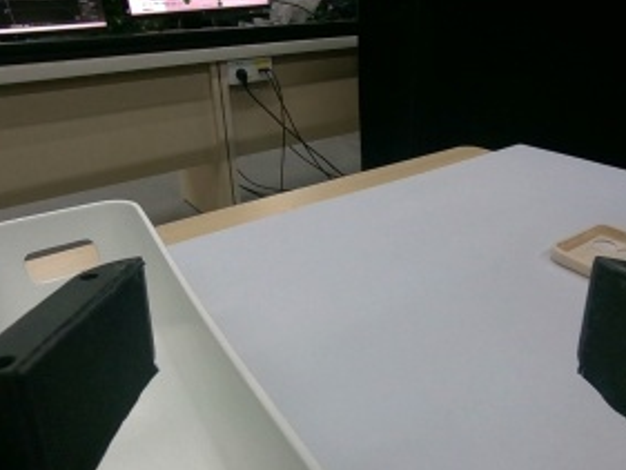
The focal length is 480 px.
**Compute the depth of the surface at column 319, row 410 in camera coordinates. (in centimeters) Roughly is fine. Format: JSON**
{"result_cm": 26}

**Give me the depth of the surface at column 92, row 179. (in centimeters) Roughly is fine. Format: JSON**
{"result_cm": 159}

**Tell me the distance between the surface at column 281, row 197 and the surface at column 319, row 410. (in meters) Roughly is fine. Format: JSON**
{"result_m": 0.37}

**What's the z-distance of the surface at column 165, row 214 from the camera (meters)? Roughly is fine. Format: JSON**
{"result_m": 2.16}

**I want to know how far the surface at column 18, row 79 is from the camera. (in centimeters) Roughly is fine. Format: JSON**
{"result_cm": 135}

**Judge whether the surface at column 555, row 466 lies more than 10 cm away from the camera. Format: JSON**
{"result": true}

